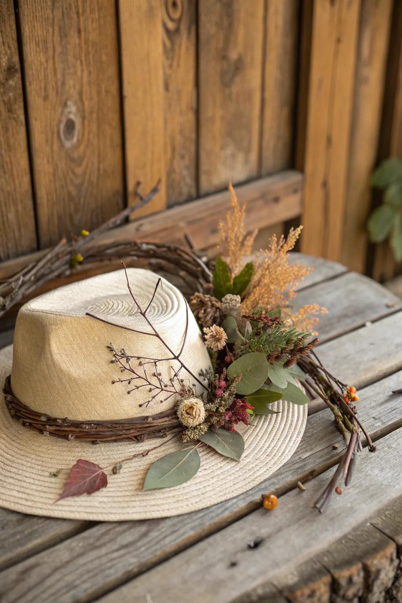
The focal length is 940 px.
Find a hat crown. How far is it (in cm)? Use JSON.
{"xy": [107, 349], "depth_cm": 82.0}
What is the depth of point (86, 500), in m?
0.791
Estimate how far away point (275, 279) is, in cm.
94.6
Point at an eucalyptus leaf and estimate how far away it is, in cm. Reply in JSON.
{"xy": [172, 469], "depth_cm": 80.9}
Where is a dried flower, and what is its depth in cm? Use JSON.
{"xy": [235, 234], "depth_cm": 100.0}
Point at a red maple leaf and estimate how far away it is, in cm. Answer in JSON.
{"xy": [84, 479], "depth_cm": 79.6}
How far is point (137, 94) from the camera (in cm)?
111.5
